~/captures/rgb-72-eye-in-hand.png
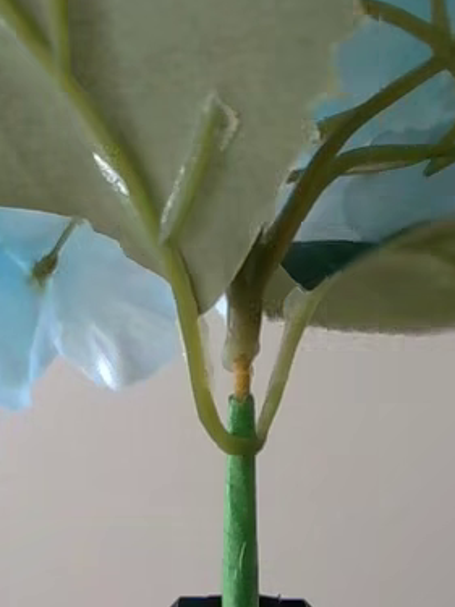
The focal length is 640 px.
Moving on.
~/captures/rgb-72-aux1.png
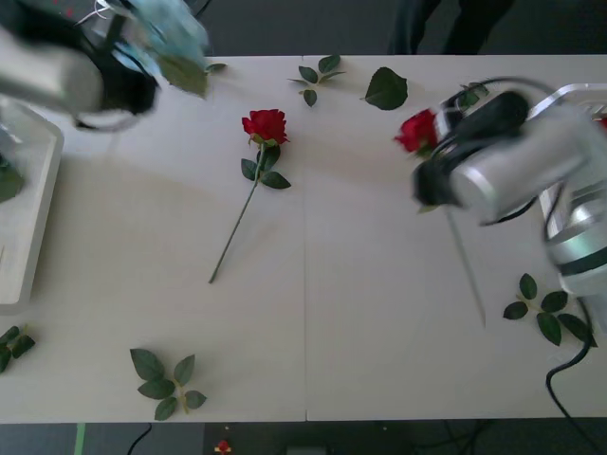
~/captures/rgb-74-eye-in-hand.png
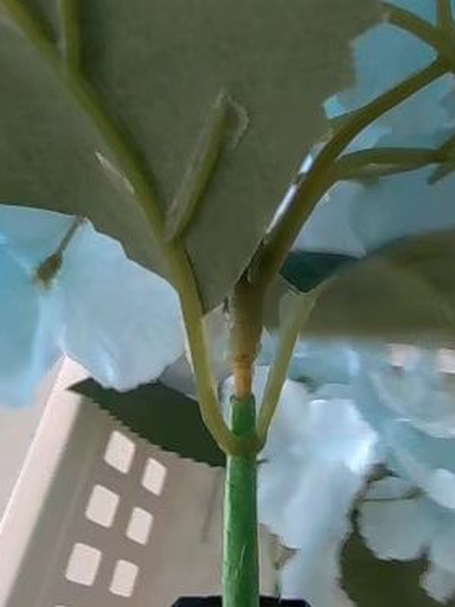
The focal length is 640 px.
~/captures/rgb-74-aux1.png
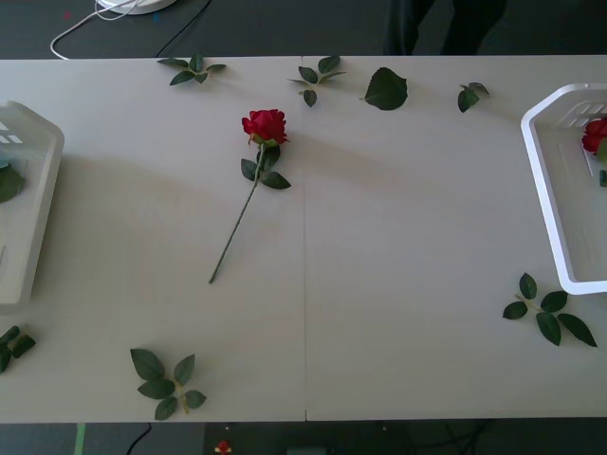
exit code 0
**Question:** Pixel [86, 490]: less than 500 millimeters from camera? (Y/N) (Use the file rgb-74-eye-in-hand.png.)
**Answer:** Y

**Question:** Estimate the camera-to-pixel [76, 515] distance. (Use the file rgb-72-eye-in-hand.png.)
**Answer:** 252 millimeters

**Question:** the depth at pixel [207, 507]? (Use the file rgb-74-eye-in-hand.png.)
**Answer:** 336 millimeters

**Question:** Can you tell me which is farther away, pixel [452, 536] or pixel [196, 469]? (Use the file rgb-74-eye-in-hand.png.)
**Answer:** pixel [196, 469]

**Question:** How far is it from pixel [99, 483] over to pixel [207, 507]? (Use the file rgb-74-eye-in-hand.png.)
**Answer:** 71 millimeters

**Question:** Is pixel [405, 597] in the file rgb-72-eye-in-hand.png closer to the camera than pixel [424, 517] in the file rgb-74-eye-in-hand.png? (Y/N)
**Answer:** Y

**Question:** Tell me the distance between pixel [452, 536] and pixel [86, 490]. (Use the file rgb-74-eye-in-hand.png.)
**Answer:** 157 millimeters

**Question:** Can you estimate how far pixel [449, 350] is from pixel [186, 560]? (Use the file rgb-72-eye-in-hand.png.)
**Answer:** 129 millimeters

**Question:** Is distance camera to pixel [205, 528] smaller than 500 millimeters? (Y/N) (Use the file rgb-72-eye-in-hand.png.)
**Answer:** Y

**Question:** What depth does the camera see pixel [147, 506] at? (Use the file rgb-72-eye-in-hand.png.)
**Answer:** 249 millimeters

